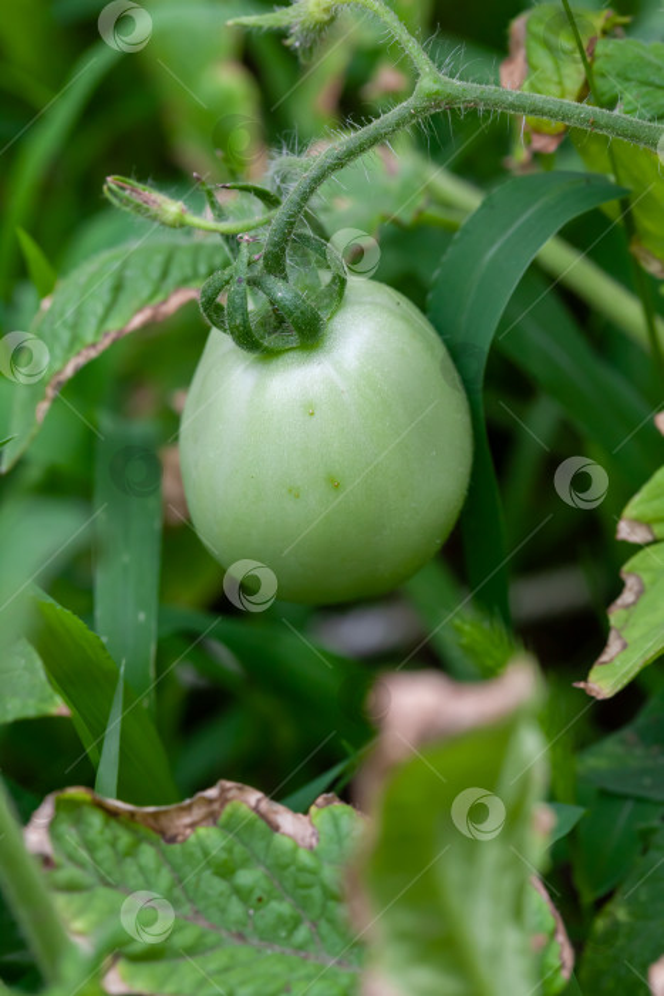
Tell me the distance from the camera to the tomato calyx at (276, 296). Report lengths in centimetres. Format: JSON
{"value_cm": 31.2}

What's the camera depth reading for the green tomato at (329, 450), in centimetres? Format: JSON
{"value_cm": 31.1}

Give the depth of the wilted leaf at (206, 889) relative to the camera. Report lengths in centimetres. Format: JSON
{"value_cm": 28.4}

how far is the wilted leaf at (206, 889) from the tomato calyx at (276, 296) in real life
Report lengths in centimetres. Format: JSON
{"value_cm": 10.7}

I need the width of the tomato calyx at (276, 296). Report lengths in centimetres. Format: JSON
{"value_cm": 2.8}

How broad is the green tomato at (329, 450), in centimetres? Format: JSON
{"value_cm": 5.8}

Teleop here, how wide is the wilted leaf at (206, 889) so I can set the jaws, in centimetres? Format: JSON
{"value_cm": 3.5}

